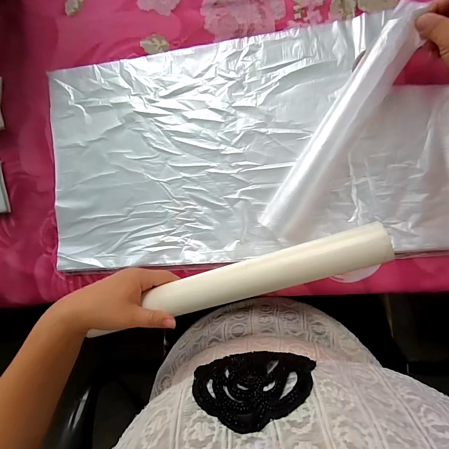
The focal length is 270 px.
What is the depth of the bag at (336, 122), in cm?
31.5
